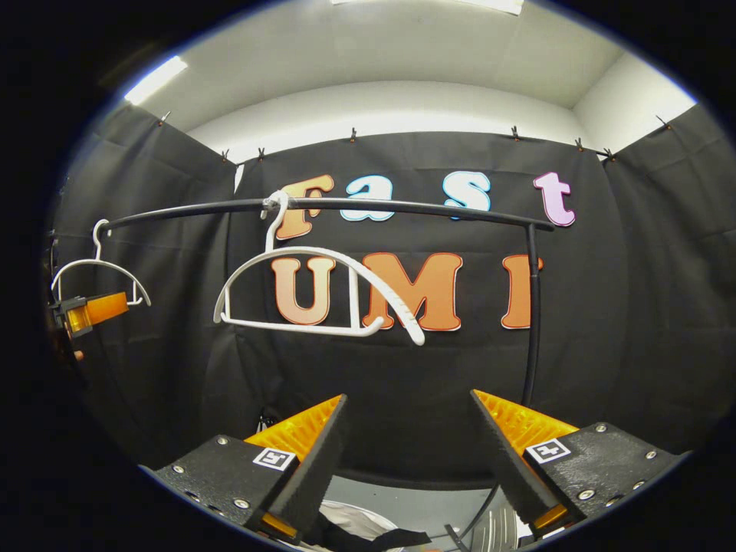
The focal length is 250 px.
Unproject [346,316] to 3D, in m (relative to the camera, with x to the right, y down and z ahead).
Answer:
(-0.087, 0.182, 0.969)

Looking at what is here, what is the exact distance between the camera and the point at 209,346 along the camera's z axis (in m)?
0.95

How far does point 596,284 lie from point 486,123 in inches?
47.85

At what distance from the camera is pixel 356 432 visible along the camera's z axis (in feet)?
3.10

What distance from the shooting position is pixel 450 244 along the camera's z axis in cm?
91.2

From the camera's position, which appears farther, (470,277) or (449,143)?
(449,143)

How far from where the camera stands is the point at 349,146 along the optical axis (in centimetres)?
117.4

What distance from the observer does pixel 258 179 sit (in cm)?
127.7

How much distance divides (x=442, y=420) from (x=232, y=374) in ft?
3.34

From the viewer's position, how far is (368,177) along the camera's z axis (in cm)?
109.5

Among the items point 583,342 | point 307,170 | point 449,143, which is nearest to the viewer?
point 583,342

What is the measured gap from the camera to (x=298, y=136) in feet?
4.37

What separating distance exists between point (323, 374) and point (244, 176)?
1.38m

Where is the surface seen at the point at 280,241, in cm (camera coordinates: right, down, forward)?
(-42.5, -18.7, 112.6)

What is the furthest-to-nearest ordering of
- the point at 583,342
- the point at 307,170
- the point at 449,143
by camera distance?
the point at 307,170
the point at 449,143
the point at 583,342

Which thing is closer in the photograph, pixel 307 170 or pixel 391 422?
pixel 391 422

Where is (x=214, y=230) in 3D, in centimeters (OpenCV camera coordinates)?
(-84.3, -28.0, 111.4)

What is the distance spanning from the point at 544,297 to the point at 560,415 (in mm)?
657

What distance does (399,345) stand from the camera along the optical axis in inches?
35.66

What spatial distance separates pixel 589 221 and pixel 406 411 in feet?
4.30

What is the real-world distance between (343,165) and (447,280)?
83.8 centimetres

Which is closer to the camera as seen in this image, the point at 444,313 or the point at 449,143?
the point at 444,313

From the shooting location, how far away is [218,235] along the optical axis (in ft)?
3.76
